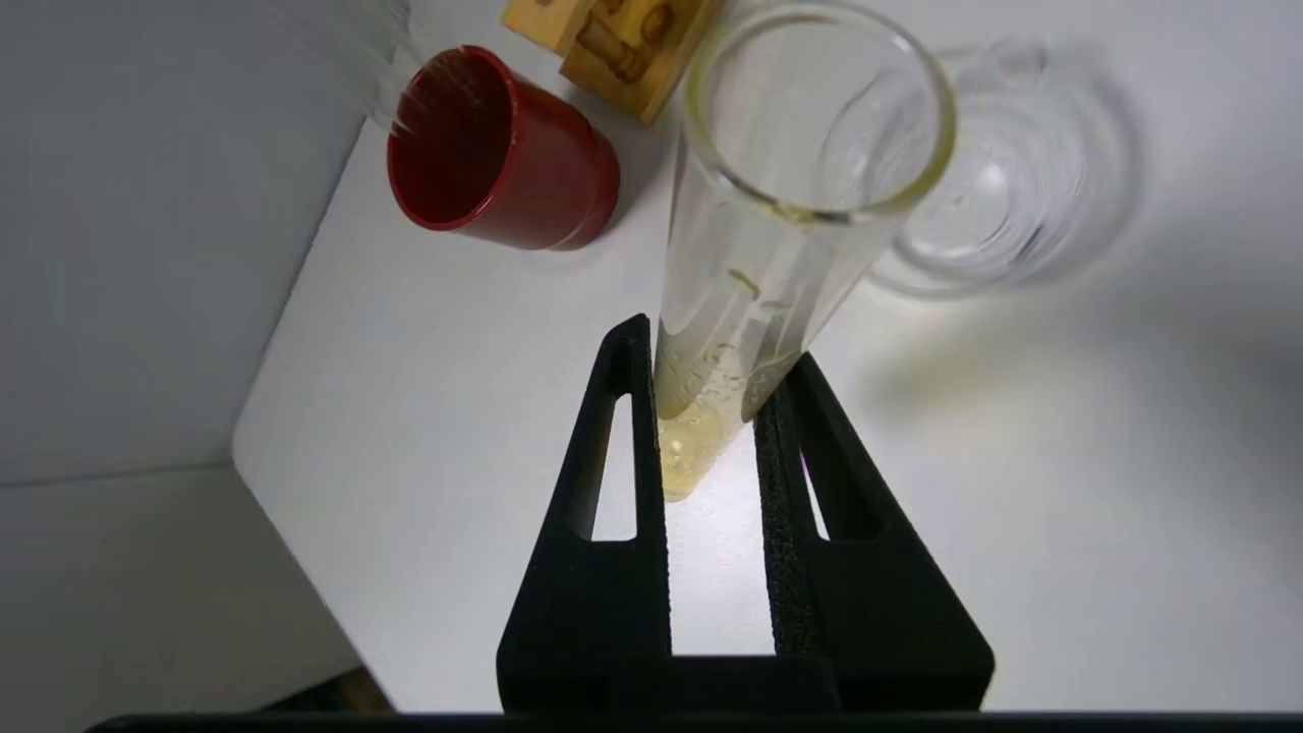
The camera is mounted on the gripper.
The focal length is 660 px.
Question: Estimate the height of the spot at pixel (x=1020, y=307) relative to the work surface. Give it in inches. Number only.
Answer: 0.0

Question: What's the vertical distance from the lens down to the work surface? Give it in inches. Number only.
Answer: 11.6

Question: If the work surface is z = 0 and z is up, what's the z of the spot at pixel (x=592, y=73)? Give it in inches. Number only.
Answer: 0.7

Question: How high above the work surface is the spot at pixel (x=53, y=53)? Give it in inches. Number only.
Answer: 6.5

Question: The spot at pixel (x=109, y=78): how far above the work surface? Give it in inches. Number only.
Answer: 5.6

